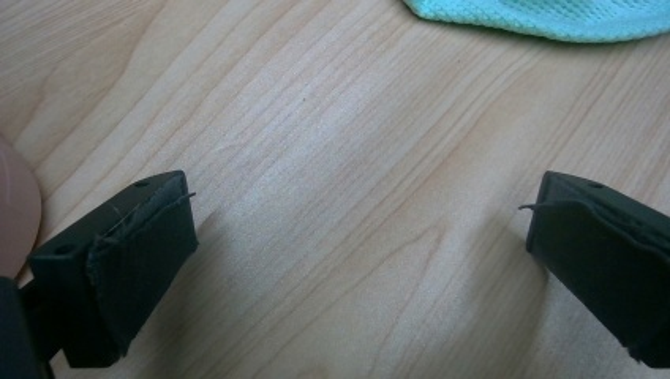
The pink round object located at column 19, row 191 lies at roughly 8.9 cm from the camera.
